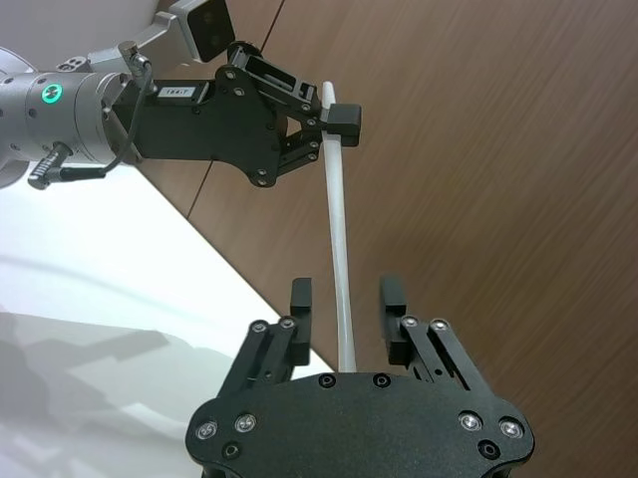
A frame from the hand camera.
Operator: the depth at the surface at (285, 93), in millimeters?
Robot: It's 217 mm away.
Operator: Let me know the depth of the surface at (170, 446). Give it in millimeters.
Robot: The depth is 353 mm.
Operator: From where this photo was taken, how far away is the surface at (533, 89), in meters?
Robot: Depth: 0.427 m.
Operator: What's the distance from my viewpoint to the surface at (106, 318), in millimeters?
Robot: Roughly 447 mm.
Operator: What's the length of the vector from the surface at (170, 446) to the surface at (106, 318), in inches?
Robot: They're about 6.9 in apart.
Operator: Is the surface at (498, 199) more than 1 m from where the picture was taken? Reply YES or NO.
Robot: NO
